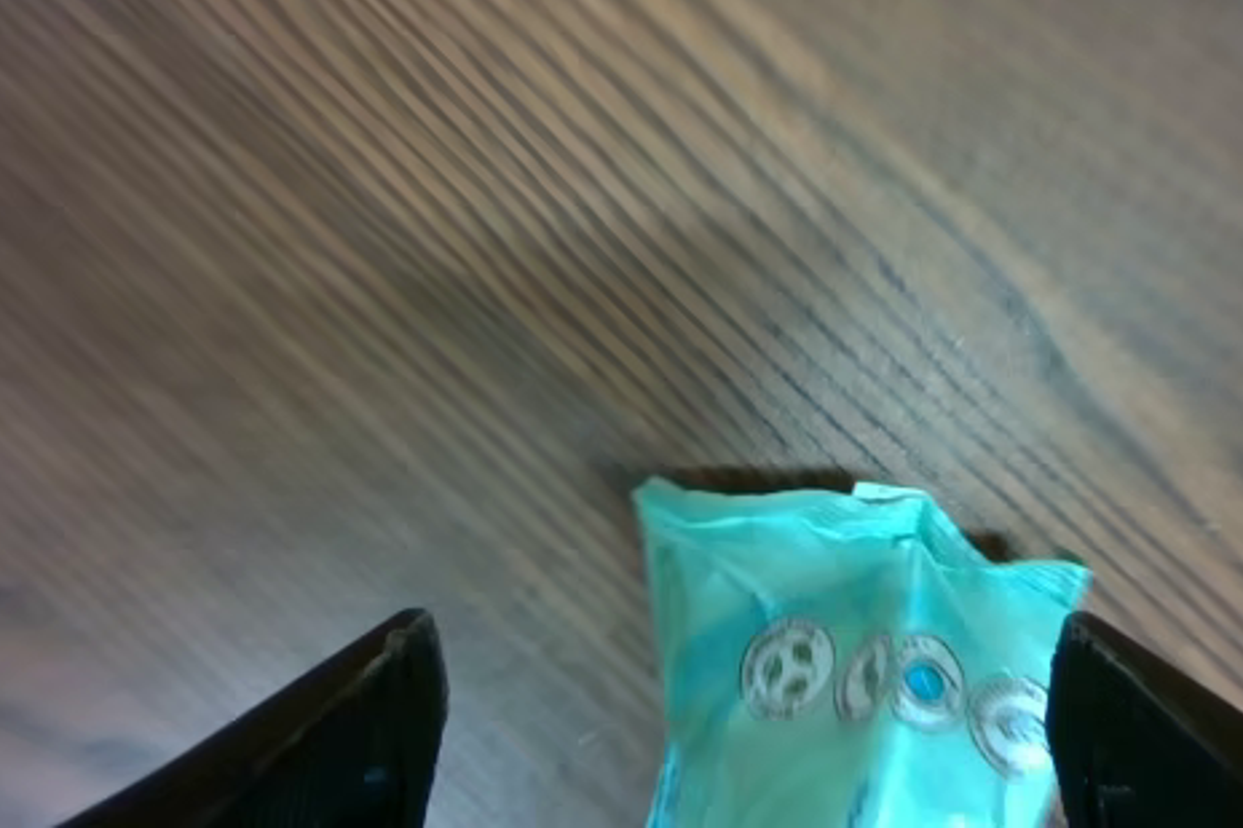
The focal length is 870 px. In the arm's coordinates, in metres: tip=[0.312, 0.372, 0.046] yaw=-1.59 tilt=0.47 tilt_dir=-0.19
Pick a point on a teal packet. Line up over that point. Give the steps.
Teal packet: pixel (853, 641)
Spot straight below the gripper: (713, 549)
Gap right in the image ≈ 0.024 m
Gap up in the image ≈ -0.015 m
Image right, in the arm's axes = (cos(yaw), sin(yaw)) = (cos(-1.59), sin(-1.59)) = (-0.019, -1.000)
Image up, in the arm's axes = (-sin(yaw), cos(yaw)) = (1.000, -0.019)
Move = gap right × image right + gap up × image up = 0.024 × (-0.019, -1.000) + (-0.015) × (1.000, -0.019) = (-0.015, -0.024) m
Target = tip + move = (0.312, 0.372) + (-0.015, -0.024) = (0.297, 0.348) m
Distance to move = √((-0.015)² + (-0.024)²) = 0.028 m
Lined up to begin with (within 0.02 m)? 0.028 ≥ 0.02, so no
